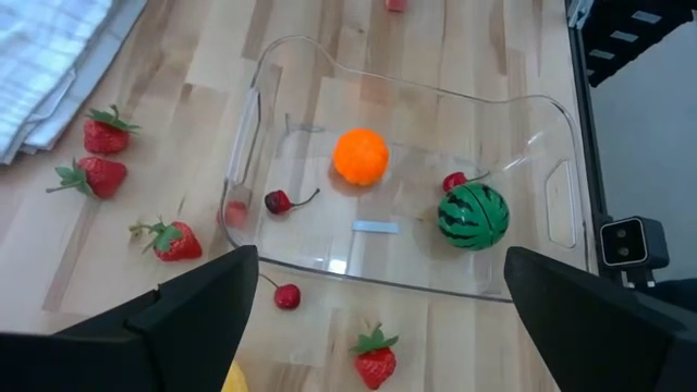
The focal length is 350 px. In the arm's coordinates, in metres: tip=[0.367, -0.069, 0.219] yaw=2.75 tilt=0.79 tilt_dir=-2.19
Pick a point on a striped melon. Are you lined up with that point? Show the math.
Striped melon: at (473, 216)
Where the gripper would land if lowered vertically: (310, 324)
Offset right in the picture ≈ 0.128 m
Offset up in the picture ≈ 0.083 m
Picture right, in the arm's axes = (cos(yaw), sin(yaw)) = (cos(2.75), sin(2.75)) = (-0.924, 0.382)
Picture up, in the arm's axes = (-sin(yaw), cos(yaw)) = (-0.382, -0.924)
Move = offset right × picture right + offset up × picture up = 0.128 × (-0.924, 0.382) + 0.083 × (-0.382, -0.924) = (-0.150, -0.028) m
Target = tip + move = (0.367, -0.069) + (-0.150, -0.028) = (0.217, -0.097) m
Length of the move = √((-0.150)² + (-0.028)²) = 0.153 m
Lined up (within 0.02 m)? 0.153 ≥ 0.02, so no
